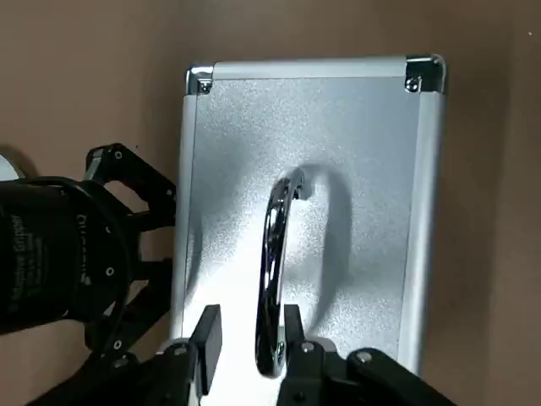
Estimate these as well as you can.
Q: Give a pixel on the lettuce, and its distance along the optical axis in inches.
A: I can't spot any lettuce.
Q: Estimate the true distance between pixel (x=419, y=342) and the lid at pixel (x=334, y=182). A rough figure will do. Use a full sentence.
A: The real-world distance between pixel (x=419, y=342) and the lid at pixel (x=334, y=182) is approximately 4 inches.
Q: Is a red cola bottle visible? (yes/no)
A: No
